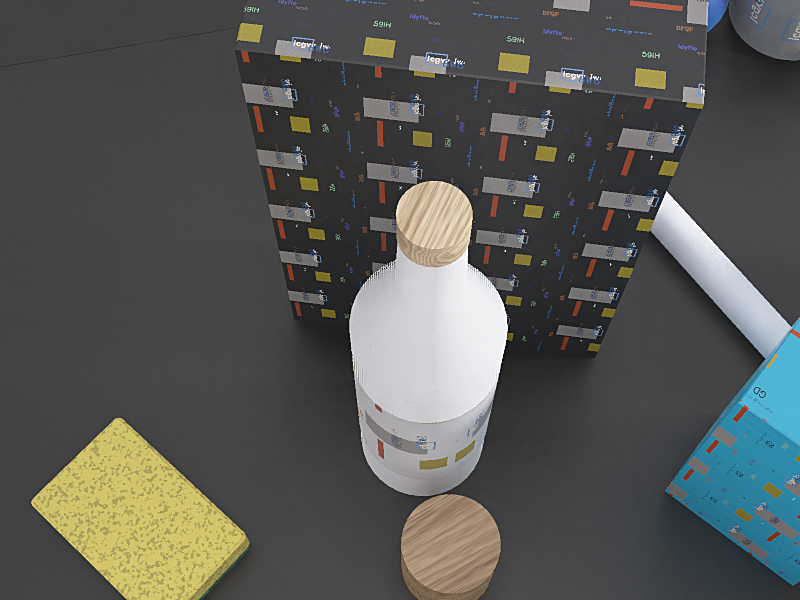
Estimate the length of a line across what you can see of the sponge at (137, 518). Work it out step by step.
Actual span ~ 11.3 cm
Endpoints: (75, 457), (210, 590)
Span in pixels = sqrt((210 - 75)**2 + (590 - 457)**2) = 190 px
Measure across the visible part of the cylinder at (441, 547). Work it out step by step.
Actual span ~ 5.5 cm
Endpoints: (401, 547), (500, 547)
Span in pixels = 500 - 401 = 99 px
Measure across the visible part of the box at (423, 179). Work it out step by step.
Actual span ~ 20.1 cm
Endpoints: (263, 179), (671, 179)
Span in pixels = 671 - 263 = 408 px
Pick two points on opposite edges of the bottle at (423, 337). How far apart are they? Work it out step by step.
Actual span ~ 7.4 cm
Endpoints: (350, 321), (502, 354)
Span in pixels = sqrt((502 - 350)**2 + (354 - 321)**2) = 156 px
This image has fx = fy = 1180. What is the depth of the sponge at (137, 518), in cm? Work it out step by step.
Distance = focal length * actual span / span in pixels = 1180 * 11.3 / 190 = 70.2 cm
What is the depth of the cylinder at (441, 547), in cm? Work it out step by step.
Distance = focal length * actual span / span in pixels = 1180 * 5.5 / 99 = 65.6 cm
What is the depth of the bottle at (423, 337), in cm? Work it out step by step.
Distance = focal length * actual span / span in pixels = 1180 * 7.4 / 156 = 56.0 cm
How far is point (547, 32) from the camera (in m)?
0.499
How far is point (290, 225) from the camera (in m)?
0.643
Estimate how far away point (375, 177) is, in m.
0.581
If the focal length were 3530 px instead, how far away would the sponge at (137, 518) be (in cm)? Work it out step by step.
Distance = focal length * actual span / span in pixels = 3530 * 11.3 / 190 = 209.9 cm
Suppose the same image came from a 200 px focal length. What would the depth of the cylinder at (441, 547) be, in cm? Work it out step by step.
Distance = focal length * actual span / span in pixels = 200 * 5.5 / 99 = 11.1 cm
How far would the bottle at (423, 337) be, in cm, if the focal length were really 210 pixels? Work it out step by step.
Distance = focal length * actual span / span in pixels = 210 * 7.4 / 156 = 10.0 cm
